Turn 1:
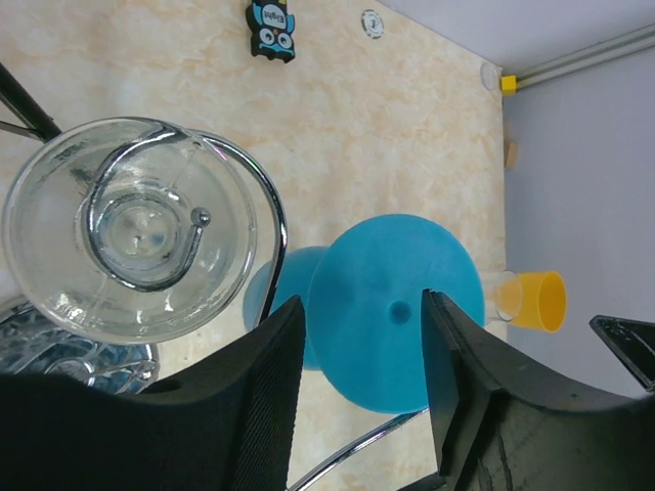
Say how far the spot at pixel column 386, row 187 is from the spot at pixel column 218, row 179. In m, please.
~0.522 m
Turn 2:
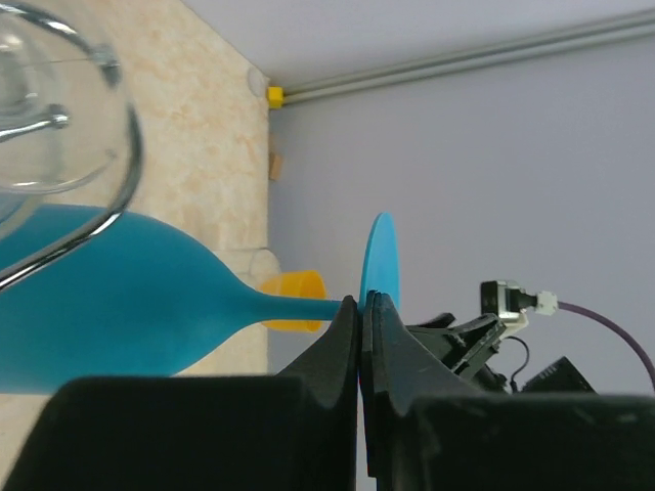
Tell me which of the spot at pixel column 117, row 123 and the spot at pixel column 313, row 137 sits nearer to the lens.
The spot at pixel column 117, row 123, it seems.
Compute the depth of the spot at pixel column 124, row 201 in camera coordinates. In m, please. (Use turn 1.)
0.115 m, roughly.
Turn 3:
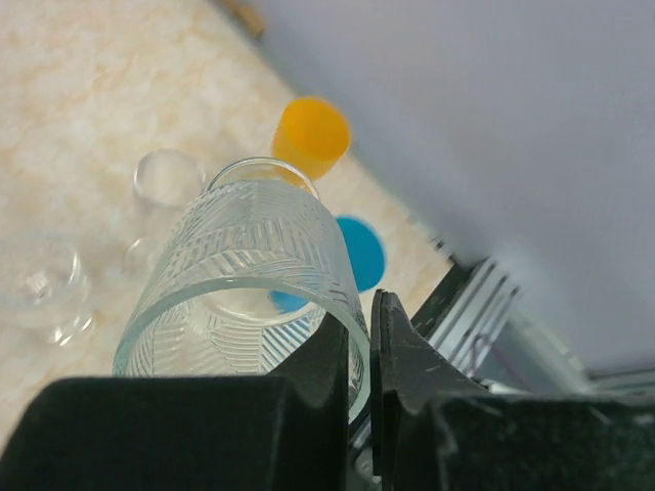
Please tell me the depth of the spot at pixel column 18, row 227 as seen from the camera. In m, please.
The depth is 0.510 m.
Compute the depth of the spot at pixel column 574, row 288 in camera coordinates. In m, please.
It's about 0.672 m away.
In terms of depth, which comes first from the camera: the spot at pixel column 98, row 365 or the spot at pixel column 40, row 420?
The spot at pixel column 40, row 420, I think.
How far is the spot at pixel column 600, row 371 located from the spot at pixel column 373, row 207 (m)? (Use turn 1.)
Straight line: 0.519 m.
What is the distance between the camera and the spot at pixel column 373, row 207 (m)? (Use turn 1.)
I'd estimate 0.611 m.
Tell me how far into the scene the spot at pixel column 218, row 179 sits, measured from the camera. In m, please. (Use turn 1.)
The depth is 0.124 m.
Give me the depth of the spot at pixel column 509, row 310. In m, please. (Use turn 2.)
Around 0.416 m.
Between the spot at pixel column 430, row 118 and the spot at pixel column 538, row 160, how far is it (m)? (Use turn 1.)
Just about 0.291 m.
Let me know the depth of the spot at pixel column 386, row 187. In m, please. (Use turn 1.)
About 0.629 m.
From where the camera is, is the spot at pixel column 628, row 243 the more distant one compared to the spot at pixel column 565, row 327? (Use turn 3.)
no
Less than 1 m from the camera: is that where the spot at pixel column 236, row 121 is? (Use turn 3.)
yes
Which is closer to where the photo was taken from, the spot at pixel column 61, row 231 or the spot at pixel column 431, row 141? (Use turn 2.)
Closer: the spot at pixel column 61, row 231
